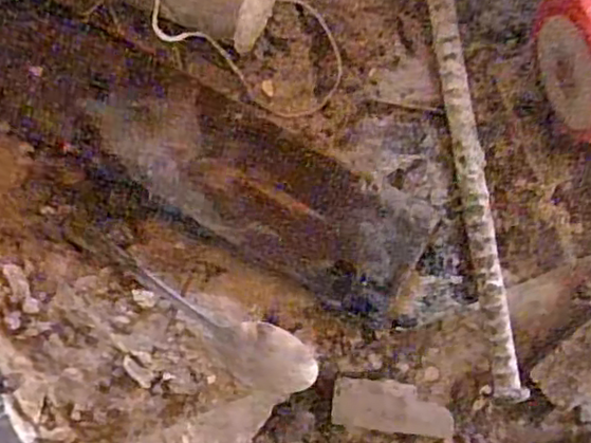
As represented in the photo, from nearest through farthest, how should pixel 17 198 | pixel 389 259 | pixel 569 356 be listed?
pixel 389 259
pixel 17 198
pixel 569 356

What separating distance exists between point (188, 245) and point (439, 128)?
0.148 meters

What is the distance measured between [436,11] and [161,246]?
0.190m

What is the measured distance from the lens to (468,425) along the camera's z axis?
105.2 cm

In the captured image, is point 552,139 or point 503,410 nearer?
point 552,139

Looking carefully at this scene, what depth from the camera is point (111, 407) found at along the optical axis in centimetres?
35.6

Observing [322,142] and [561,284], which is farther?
[561,284]

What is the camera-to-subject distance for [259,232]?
14.41 inches

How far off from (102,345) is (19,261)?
2.65 inches

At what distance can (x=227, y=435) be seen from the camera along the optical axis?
0.699 metres

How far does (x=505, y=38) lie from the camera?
36.3 centimetres

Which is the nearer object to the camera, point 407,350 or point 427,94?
point 427,94

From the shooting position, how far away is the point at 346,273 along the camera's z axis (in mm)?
352

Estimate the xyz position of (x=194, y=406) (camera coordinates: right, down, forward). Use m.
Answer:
(-0.054, 0.099, 0.360)

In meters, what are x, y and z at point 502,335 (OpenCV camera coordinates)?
(0.107, 0.059, 0.338)

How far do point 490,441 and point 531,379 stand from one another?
4.87 inches

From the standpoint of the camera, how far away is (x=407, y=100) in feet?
1.197

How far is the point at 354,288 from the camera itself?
1.146 ft

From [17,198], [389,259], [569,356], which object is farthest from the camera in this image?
[569,356]

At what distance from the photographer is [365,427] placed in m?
1.073

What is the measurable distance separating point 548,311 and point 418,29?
0.822 metres

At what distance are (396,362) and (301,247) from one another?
761mm

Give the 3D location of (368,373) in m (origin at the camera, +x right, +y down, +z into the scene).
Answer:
(0.119, 0.249, 1.084)
